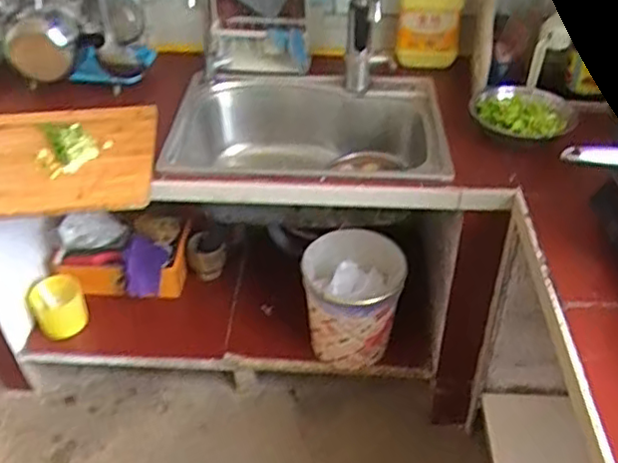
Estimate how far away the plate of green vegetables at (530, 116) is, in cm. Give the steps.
Edge pixels: (468, 107), (578, 118)
True size ~ 22.2 cm
Apparent size = sqrt((578 - 468)**2 + (118 - 107)**2) = 111 px
Focal length ~ 640 px
Distance = focal length * true size / apparent size = 640 * 22.2 / 111 = 128.0 cm
